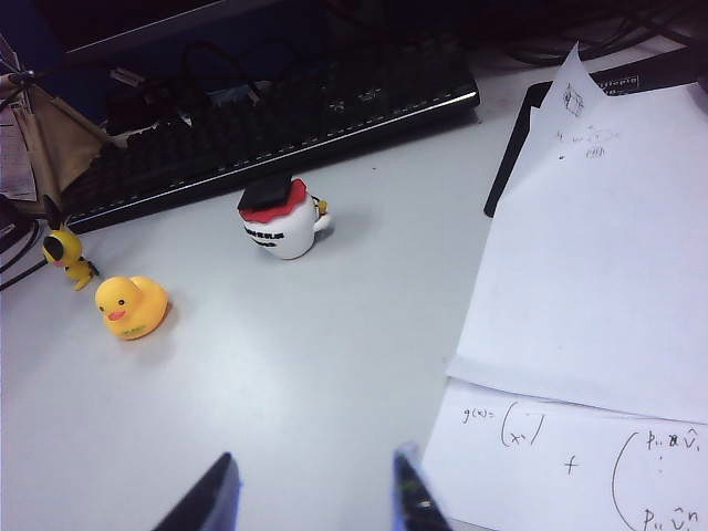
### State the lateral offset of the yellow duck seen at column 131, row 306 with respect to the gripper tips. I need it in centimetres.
Left: 15.2 cm

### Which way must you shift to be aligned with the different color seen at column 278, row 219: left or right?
Left

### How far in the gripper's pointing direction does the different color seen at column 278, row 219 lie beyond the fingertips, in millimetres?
247 mm

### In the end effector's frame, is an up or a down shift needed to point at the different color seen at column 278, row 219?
Down

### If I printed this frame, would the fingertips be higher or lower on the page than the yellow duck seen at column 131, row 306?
Lower

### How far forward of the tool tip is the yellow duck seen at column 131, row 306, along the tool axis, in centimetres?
21.2 cm

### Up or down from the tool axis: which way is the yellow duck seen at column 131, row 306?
Down

